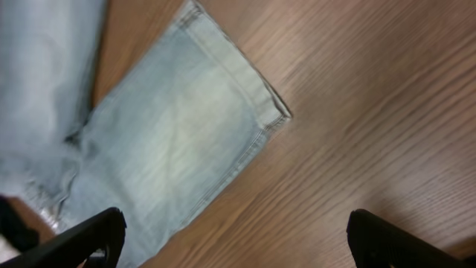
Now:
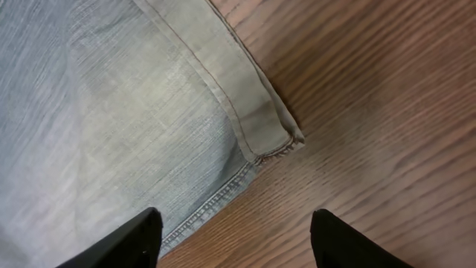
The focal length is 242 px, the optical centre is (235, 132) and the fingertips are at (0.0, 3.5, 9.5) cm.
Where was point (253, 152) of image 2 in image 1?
[262, 122]
